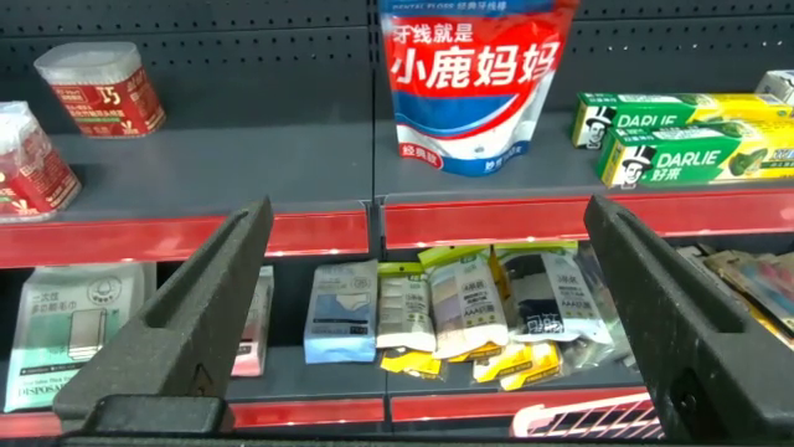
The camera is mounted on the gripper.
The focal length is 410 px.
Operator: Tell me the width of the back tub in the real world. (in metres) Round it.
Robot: Approx. 0.09 meters.
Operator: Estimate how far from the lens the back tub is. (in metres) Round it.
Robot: Approx. 0.41 meters.
